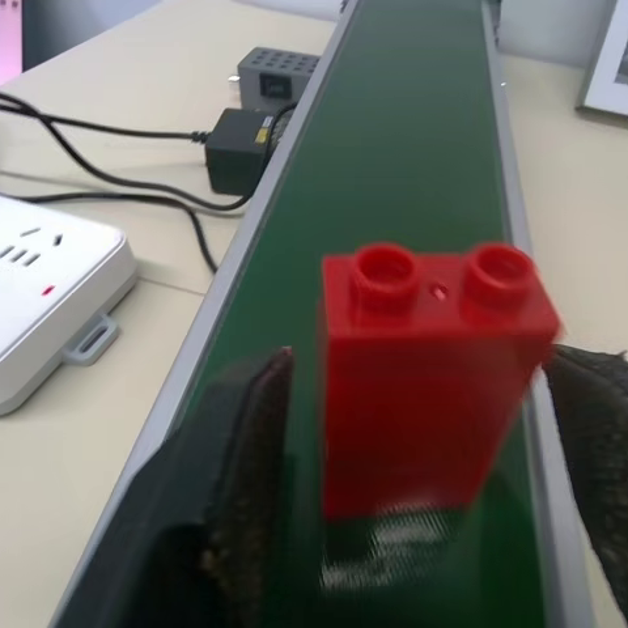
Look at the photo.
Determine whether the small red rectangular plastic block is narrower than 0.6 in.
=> No.
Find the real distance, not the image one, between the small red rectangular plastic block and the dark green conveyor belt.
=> 6 in.
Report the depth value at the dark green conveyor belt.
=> 9 in.
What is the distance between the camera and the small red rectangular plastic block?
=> 3 in.
